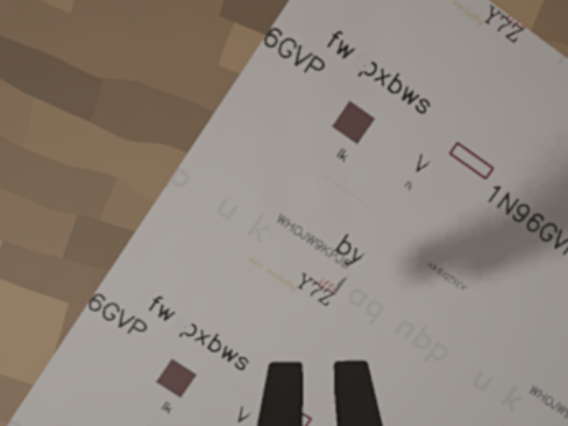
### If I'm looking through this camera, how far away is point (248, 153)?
I'd say 20.2 centimetres.

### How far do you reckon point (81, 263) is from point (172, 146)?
Looks like 6.0 centimetres.

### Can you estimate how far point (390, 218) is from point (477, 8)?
8.7 centimetres or so.

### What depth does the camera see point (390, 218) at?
Point (390, 218) sits about 20.4 centimetres away.

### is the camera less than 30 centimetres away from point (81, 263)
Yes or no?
Yes.

